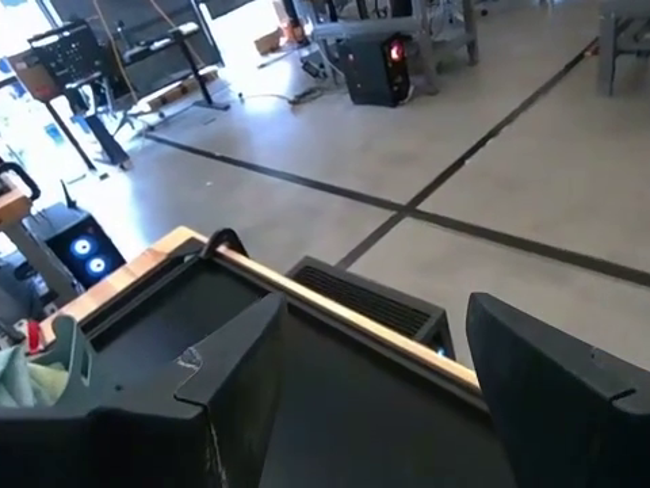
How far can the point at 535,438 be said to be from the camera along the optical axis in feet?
0.24

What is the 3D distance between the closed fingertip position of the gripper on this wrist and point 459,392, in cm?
38.2

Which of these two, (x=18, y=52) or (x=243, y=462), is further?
(x=18, y=52)

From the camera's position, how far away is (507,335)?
3.24 inches

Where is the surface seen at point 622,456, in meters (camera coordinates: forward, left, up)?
(0.054, -0.038, -0.027)

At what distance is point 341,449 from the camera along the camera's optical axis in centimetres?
45.4

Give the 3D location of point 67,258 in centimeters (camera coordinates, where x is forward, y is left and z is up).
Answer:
(209.9, 119.8, -6.6)

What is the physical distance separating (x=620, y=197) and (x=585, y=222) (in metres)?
0.23

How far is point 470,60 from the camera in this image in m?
3.62

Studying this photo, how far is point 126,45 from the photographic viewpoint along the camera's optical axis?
179.99 inches

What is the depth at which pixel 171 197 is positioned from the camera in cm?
339.2

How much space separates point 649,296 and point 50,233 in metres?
2.46

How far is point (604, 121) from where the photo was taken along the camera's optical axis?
2346mm

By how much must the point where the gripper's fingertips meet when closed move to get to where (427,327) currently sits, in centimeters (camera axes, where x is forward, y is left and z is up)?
(82.4, -20.3, -15.9)

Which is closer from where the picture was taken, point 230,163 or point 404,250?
point 404,250

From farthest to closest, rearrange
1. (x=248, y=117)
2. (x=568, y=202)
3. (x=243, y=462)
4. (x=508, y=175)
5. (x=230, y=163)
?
(x=248, y=117) > (x=230, y=163) > (x=508, y=175) > (x=568, y=202) > (x=243, y=462)

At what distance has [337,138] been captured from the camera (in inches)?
129.41

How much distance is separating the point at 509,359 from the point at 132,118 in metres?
5.54

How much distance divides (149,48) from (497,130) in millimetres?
3741

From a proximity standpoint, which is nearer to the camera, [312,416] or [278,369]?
[278,369]

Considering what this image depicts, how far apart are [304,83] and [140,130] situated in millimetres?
1925

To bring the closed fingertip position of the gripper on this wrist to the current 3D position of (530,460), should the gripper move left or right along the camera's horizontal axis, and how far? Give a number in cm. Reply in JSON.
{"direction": "right", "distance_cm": 2.1}

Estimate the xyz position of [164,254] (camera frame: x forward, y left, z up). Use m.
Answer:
(0.876, 0.312, -0.020)

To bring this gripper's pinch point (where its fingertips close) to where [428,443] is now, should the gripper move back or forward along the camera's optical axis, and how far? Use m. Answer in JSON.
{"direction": "forward", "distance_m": 0.319}

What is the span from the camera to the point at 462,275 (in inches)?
70.34

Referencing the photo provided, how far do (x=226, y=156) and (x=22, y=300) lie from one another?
1.88m

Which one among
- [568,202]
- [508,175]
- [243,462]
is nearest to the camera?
[243,462]
